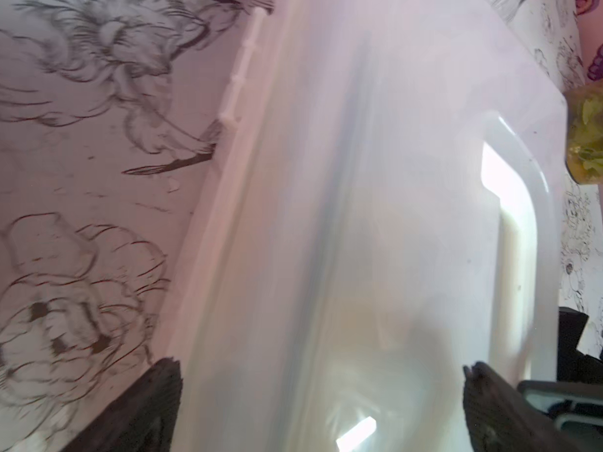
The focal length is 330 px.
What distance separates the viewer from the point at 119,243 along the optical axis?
0.169 metres

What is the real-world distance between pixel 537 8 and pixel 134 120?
1.846 ft

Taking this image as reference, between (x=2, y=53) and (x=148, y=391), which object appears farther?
(x=2, y=53)

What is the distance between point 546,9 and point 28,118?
2.083 feet

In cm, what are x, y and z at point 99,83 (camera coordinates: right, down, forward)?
(-9.8, -6.6, 16.3)

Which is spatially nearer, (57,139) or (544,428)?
(544,428)

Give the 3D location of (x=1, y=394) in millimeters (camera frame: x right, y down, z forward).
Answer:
(-120, 62, 149)

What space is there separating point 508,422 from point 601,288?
62.4cm

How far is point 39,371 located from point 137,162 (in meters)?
0.093

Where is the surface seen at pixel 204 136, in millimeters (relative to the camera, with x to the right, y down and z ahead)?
(-55, -48, 188)

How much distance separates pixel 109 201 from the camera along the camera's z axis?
16.6 centimetres

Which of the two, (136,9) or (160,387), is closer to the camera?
(160,387)

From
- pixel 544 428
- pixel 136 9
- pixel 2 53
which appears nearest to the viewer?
pixel 544 428

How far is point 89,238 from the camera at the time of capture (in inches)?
6.40

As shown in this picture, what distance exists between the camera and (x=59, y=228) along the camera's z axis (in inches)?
6.18

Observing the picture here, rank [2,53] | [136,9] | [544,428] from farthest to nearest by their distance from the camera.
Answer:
[136,9] > [2,53] > [544,428]

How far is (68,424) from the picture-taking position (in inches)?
6.29

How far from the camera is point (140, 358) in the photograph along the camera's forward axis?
0.570 ft

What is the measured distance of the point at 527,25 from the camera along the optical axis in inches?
16.15

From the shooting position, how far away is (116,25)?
16.7 centimetres

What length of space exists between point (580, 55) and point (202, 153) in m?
0.714

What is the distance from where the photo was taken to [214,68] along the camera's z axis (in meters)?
0.192

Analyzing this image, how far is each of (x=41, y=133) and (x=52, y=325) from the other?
0.079 m
